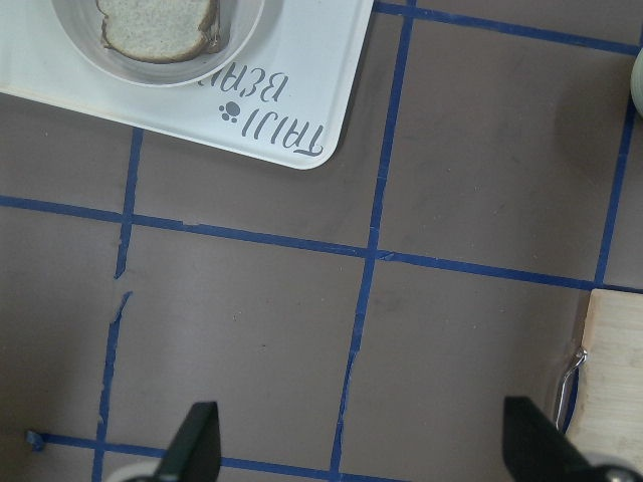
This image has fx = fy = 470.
For this image, determine the depth of the spot at pixel (60,169).
Approximately 45.0 cm.

For this image, determine the depth of the spot at pixel (31,273).
Approximately 45.7 cm.

For this image, determine the depth of the spot at pixel (516,279).
Approximately 47.5 cm.

For this image, determine the depth of the spot at pixel (146,350).
Approximately 47.0 cm.

For this image, determine the depth of the spot at pixel (563,442).
Approximately 11.6 cm.

For this image, determine the depth of the spot at pixel (304,126).
Approximately 45.4 cm.

What depth does the camera see the spot at pixel (607,432) at?
Roughly 47.8 cm.

